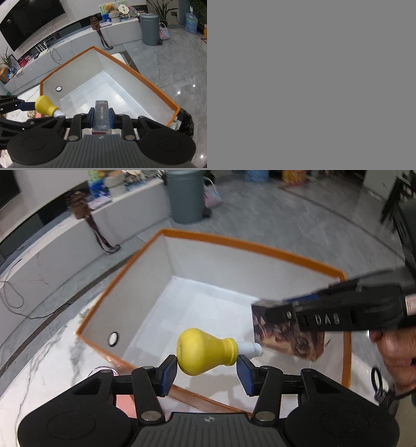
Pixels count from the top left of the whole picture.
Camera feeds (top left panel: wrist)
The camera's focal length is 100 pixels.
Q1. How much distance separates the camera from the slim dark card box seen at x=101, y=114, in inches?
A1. Estimated at 4.7 in.

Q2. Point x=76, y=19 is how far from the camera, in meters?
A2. Estimated at 1.128 m.

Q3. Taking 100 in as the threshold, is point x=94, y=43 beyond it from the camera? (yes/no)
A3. No

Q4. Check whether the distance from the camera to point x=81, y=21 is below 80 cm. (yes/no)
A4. No

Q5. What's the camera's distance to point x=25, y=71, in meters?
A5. 1.377 m or so.

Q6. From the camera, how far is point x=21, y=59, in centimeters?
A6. It's roughly 144.7 cm from the lens.

